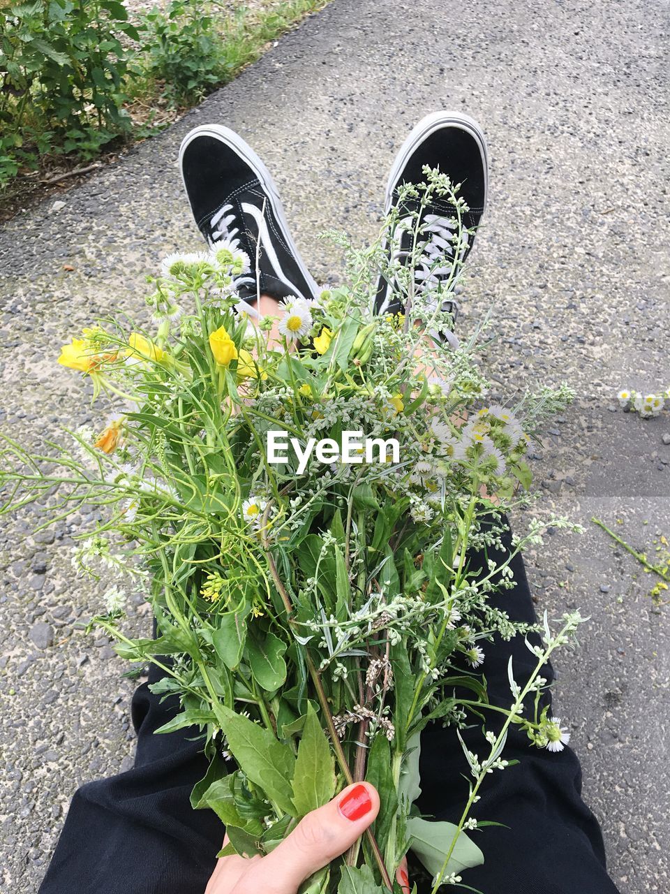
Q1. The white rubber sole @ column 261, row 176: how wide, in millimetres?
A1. approx. 86 mm

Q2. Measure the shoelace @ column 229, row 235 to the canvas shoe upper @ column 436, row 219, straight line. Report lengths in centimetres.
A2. approx. 20 cm

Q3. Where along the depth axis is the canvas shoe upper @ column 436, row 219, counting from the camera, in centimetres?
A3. approx. 92 cm

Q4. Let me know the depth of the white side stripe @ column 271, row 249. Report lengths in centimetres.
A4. approx. 95 cm

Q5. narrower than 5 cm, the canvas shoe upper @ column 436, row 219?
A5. nope

